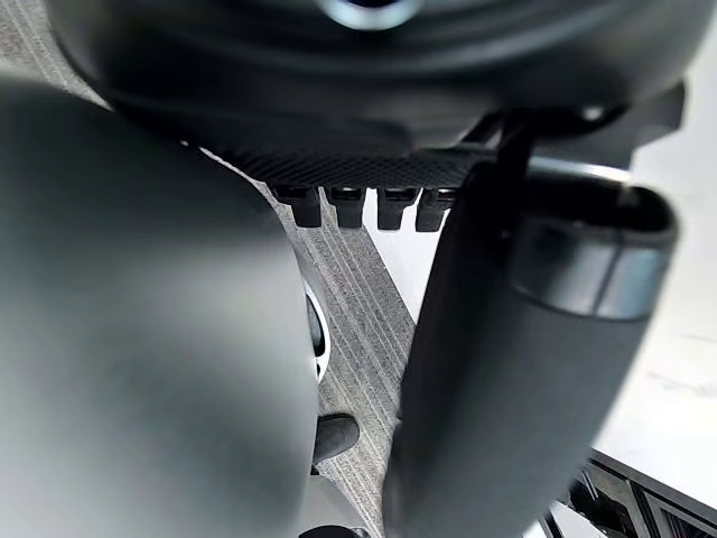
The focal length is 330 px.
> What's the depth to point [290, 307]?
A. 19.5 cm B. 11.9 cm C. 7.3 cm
C
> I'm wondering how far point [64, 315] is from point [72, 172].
2.1 cm
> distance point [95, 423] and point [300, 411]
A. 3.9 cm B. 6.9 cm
A
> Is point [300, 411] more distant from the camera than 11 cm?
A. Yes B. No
B
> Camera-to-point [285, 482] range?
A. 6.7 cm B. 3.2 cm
A
